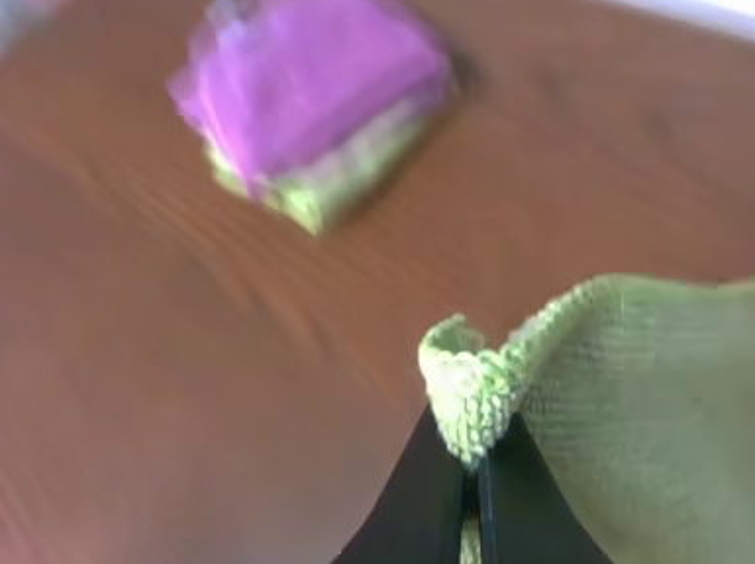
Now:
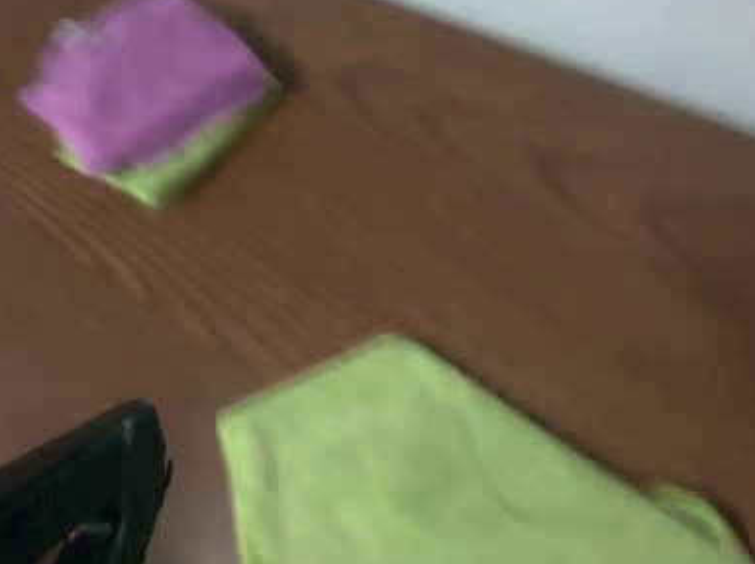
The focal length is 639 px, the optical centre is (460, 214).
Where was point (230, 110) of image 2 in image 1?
[404, 110]
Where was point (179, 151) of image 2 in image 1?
[347, 160]
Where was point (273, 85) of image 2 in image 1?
[453, 87]
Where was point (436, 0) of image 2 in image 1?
out of view
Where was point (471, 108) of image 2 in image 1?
[701, 108]
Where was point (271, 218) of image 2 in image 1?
[459, 243]
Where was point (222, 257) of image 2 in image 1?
[401, 291]
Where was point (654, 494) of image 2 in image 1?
out of view
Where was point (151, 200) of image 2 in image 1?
[317, 227]
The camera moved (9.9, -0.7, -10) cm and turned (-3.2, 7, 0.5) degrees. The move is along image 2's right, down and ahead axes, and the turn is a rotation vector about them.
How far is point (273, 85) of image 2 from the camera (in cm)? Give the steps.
Same point in image 1: (453, 87)
Lens distortion: small
Without the rotation = (453, 87) rotated by (3.2, -7, -0.5) degrees = (373, 48)
Parallax in x = 373 − 273 = 100 px
Pixels from centre = 373 − 460 = -87 px
Depth = (focal length × move right − pixels from centre × move ahead) ÷ parallax = (639 × 9.9 − (-87) × (-10)) ÷ 100 = (6326.1 − 870) ÷ 100 = 5456.1 ÷ 100 = 54.6 cm
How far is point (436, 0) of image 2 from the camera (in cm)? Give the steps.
Same point in image 1: out of view, so can't triangulate
Estimated depth ≈ 60.3 cm
